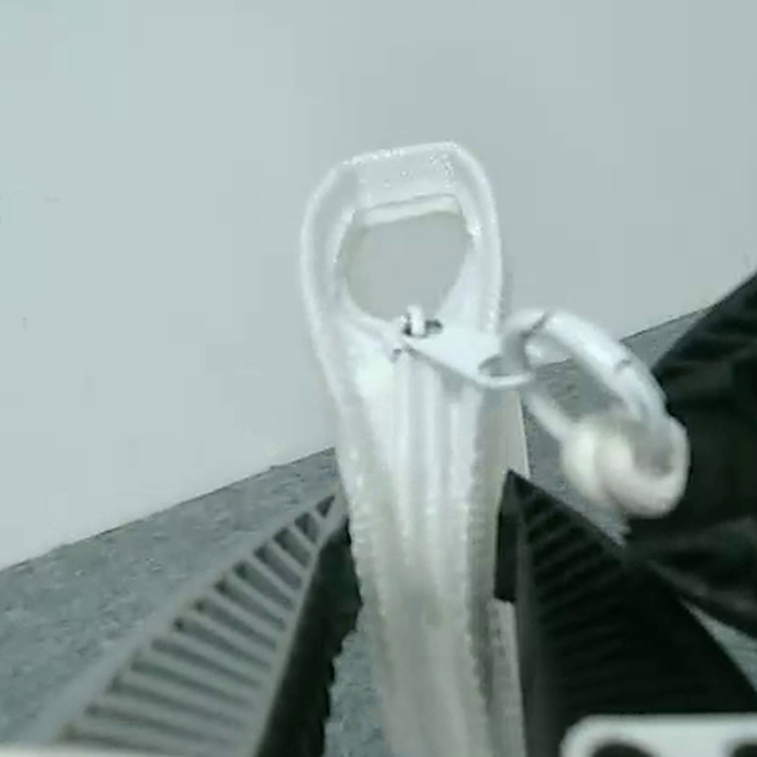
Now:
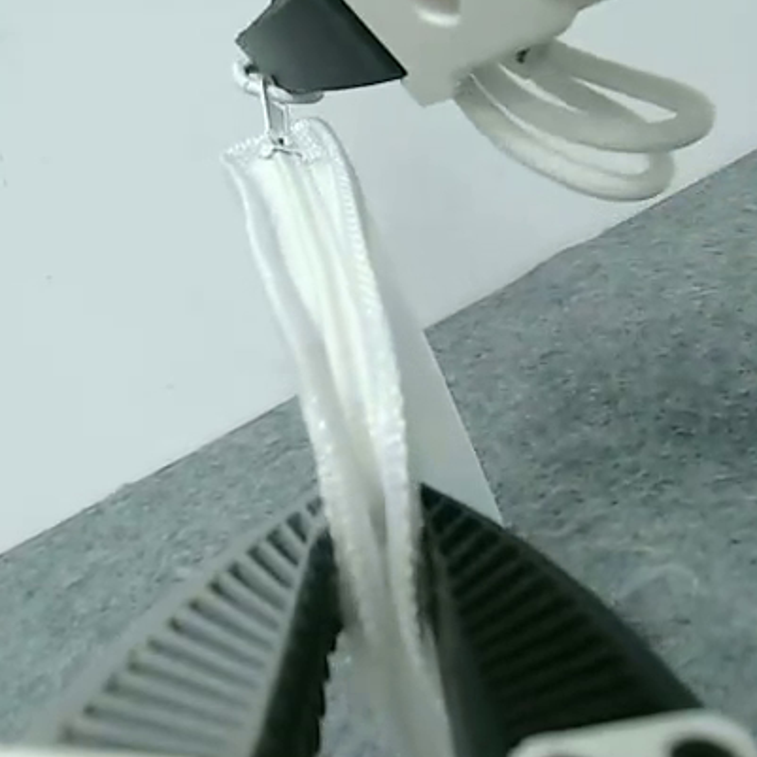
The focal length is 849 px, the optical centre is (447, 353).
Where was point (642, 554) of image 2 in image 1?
hidden
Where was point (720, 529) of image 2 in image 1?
hidden
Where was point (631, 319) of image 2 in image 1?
hidden
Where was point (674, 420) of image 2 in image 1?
hidden
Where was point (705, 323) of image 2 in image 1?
hidden
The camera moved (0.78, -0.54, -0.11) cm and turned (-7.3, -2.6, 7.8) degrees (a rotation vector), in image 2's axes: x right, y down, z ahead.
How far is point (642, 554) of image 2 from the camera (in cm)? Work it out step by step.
Same point in image 1: hidden, so can't triangulate
Depth ~ 35.0 cm
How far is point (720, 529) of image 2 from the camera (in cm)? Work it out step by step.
Same point in image 1: hidden, so can't triangulate
Depth ~ 34.4 cm
